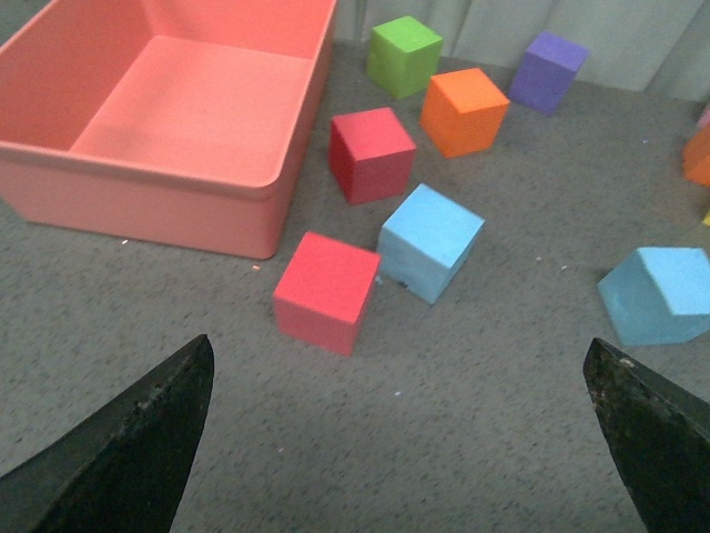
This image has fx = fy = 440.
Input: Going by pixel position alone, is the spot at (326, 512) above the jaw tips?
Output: No.
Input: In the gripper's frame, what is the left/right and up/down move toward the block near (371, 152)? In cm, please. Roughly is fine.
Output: Right by 1 cm; down by 4 cm.
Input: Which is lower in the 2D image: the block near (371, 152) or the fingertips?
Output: The fingertips.
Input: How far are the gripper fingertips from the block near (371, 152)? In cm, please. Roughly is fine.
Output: 31 cm.
